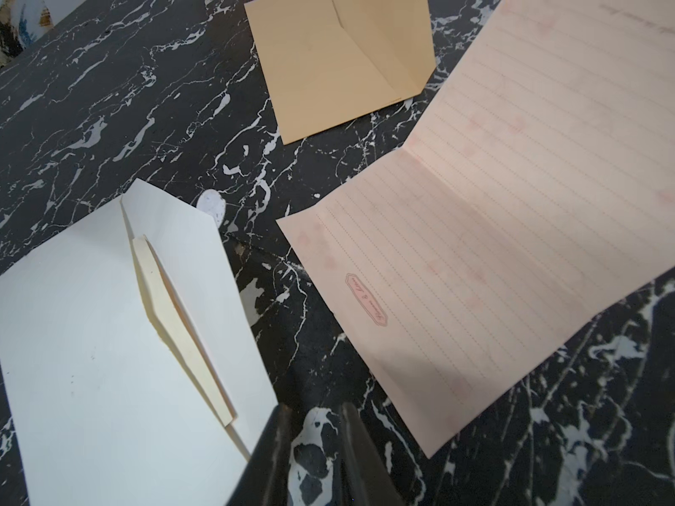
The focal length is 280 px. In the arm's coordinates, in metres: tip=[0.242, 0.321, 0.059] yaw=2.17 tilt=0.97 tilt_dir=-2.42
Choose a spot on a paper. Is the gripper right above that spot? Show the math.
Paper: at (553, 187)
Where the gripper would land: (332, 418)
Error right in the picture ~ 0.117 m
Error up in the picture ~ 0.099 m
Picture right, in the arm's axes = (cos(yaw), sin(yaw)) = (cos(2.17), sin(2.17)) = (-0.564, 0.826)
Picture up, in the arm's axes = (-sin(yaw), cos(yaw)) = (-0.826, -0.564)
Move = error right * picture right + error up * picture up = 0.117 * (-0.564, 0.826) + 0.099 * (-0.826, -0.564) = (-0.148, 0.041) m
Target = tip + move = (0.242, 0.321) + (-0.148, 0.041) = (0.094, 0.362) m
Length of the move = sqrt((-0.148)**2 + 0.041**2) = 0.154 m
Lined up (within 0.02 m)? 0.154 >= 0.02, so no
